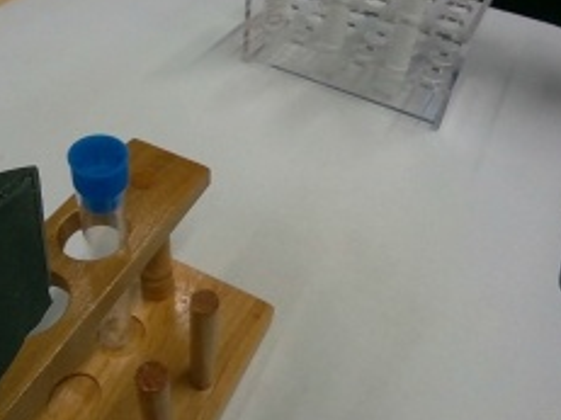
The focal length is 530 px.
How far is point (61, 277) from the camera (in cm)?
15.8
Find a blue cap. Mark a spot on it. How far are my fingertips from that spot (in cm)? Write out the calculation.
Where the fingertips would meet: at (299, 203), depth ≈ 11.4 cm
Blue cap: at (98, 156), depth ≈ 14.5 cm
Forward = object depth - fingertip depth = 14.5 - 11.4 = 3.1 cm
Right of the fingertips ≈ -5.3 cm
Down from the fingertips ≈ -1.1 cm
Total distance = sqrt(forward^2 + right^2 + down^2) = sqrt(3.1^2 + (-5.3)^2 + (-1.1)^2) = 6.2 cm
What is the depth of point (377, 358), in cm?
23.7
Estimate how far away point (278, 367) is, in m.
0.231
